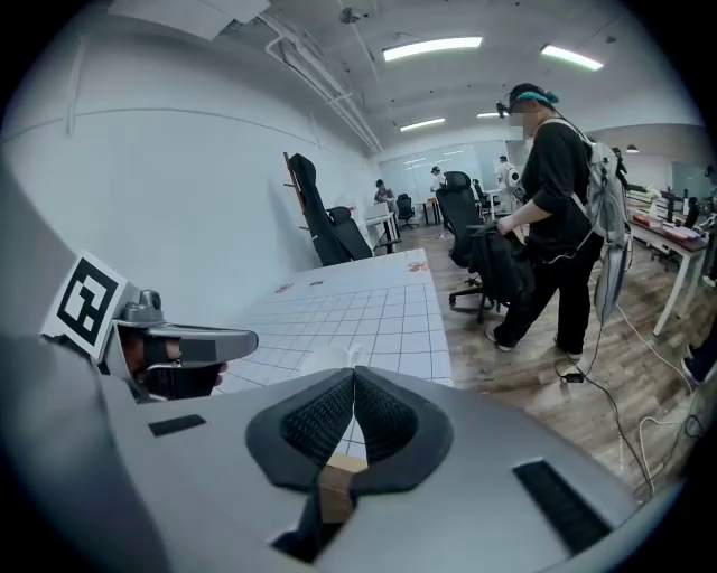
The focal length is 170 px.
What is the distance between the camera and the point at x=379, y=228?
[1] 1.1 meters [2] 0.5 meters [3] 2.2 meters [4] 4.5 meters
4
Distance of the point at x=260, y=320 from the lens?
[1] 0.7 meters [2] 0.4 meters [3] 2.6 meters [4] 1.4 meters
1
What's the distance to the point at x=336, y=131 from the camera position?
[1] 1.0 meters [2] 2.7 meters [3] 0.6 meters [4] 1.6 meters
2
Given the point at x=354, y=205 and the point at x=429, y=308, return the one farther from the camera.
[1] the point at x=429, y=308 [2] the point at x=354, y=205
2
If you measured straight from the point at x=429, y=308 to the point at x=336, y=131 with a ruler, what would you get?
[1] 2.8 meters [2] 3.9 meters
2
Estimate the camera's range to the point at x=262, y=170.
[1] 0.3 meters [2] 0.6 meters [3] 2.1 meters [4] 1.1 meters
4
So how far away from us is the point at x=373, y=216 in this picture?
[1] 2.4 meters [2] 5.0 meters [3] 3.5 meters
3
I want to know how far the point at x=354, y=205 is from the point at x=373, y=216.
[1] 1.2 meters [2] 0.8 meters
1
